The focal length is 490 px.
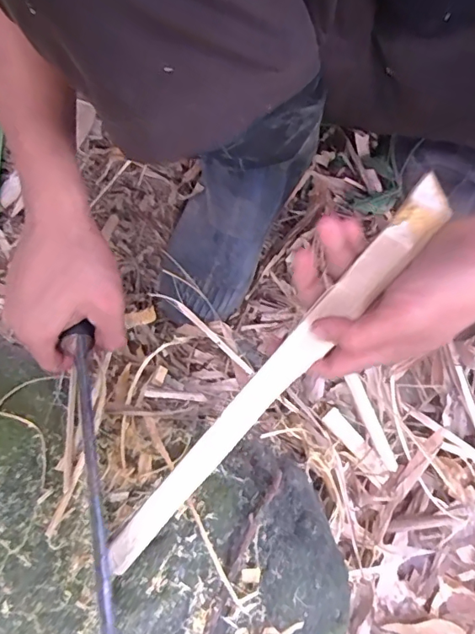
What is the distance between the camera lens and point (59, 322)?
0.351 m

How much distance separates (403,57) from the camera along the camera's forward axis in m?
0.404

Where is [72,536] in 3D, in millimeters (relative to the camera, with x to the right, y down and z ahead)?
(-119, 159, 357)

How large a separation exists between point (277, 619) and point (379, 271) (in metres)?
0.273

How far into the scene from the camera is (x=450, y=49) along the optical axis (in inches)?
15.59

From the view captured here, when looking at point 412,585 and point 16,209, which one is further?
point 412,585

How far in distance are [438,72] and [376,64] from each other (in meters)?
0.051

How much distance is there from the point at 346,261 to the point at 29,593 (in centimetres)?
30.6

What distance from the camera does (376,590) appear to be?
58.5 centimetres

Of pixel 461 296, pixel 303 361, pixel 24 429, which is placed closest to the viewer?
pixel 461 296

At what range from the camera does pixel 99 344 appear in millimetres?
365

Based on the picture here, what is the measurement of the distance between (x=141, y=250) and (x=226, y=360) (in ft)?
0.534

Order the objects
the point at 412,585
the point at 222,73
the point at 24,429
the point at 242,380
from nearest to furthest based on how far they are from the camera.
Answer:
the point at 222,73
the point at 24,429
the point at 242,380
the point at 412,585

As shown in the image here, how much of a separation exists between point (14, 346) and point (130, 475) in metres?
0.179

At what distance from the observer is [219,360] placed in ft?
1.660

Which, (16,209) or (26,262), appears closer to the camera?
(26,262)

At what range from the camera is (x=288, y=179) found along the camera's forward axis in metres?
0.498

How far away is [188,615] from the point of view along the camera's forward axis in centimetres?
34.9

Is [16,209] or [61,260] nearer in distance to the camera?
[61,260]

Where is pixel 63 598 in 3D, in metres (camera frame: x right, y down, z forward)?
(-0.118, 0.190, 0.334)

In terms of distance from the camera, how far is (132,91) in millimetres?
229

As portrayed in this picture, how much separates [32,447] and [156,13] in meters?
0.321

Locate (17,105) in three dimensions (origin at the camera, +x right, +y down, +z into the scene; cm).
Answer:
(-15.3, -14.6, 34.3)
